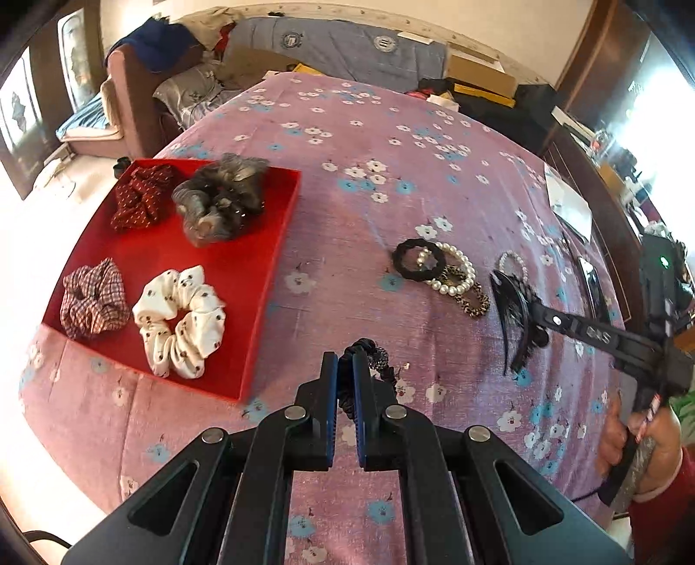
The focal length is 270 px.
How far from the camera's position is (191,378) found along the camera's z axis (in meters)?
0.18

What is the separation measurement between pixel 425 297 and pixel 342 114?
38.8 cm

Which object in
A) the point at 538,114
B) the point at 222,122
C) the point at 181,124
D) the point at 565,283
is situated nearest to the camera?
the point at 565,283

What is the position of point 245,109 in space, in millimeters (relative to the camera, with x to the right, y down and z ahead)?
(-188, -337, 388)

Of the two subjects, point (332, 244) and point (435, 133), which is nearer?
point (332, 244)

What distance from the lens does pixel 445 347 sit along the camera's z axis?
23.6 centimetres

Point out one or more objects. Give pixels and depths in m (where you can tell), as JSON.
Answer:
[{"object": "brown sofa", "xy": [130, 100]}, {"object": "sparkly bead", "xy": [378, 359]}, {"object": "red tray", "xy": [243, 270], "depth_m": 0.234}]

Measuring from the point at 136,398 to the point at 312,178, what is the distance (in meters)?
0.31

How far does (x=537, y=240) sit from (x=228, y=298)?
17.41 inches

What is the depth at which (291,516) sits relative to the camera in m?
0.14

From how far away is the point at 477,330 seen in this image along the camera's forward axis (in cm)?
25.1

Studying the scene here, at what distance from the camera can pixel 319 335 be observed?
224mm

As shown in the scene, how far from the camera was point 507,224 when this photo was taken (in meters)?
0.35

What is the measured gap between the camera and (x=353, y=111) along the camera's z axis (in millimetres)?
439

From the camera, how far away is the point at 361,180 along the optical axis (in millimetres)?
330

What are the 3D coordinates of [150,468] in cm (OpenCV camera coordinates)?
(-15.8, 14.4, 13.5)

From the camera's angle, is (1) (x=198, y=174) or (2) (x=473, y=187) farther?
(2) (x=473, y=187)

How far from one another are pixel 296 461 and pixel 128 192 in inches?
12.53
